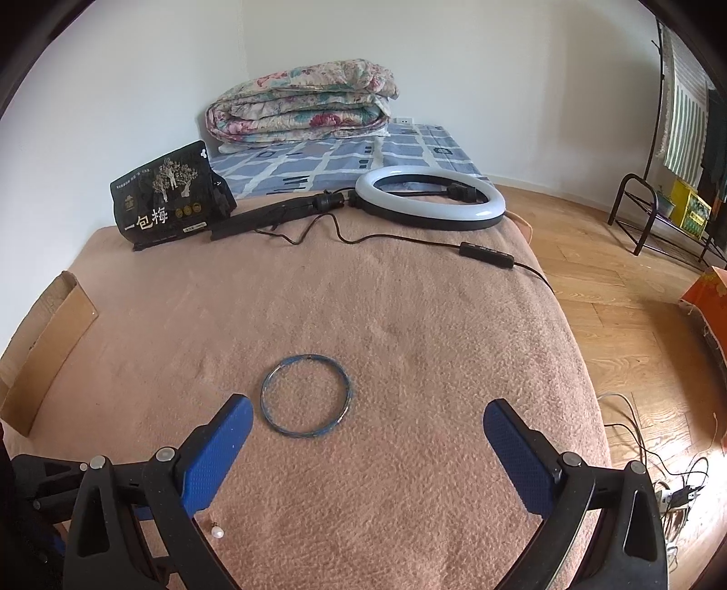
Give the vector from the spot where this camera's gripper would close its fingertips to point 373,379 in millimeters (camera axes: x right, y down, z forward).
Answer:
(5, 12, 80)

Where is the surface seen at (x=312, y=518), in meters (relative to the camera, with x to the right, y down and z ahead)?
(-0.033, 0.128, 0.139)

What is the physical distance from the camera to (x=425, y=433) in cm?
17.7

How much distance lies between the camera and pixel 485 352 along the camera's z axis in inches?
8.62

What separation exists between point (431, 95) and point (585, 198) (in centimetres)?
115.4

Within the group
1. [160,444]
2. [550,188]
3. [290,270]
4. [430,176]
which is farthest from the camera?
[550,188]

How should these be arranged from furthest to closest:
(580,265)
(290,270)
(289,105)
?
(580,265) > (289,105) > (290,270)

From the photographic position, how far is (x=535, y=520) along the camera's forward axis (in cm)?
12.3

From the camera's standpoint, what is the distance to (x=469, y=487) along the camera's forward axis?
0.148 m

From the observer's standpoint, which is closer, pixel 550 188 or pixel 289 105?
pixel 289 105

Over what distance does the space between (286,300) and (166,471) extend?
0.228 meters

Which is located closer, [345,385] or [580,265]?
[345,385]

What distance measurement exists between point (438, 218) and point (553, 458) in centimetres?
33.1

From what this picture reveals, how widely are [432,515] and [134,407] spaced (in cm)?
26.6

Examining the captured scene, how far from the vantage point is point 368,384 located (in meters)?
0.207

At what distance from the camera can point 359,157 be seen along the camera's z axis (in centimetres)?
67.6

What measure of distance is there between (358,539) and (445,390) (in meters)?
0.124

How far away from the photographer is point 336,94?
0.755 m

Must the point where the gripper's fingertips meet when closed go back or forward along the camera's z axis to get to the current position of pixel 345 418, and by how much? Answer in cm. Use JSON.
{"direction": "forward", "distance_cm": 5.8}

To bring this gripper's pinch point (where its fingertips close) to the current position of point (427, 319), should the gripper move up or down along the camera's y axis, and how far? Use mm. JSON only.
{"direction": "up", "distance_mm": 33}

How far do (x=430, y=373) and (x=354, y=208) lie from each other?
0.298 metres

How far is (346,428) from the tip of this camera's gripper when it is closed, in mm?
69

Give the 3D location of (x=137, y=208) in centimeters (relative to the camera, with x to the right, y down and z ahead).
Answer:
(-40.2, -18.9, 34.3)

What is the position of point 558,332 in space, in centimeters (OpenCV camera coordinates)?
(19.6, 1.7, 23.5)

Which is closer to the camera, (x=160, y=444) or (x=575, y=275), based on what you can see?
(x=160, y=444)

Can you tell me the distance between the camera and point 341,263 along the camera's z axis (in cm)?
31.1

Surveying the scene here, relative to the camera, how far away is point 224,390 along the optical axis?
0.203 m
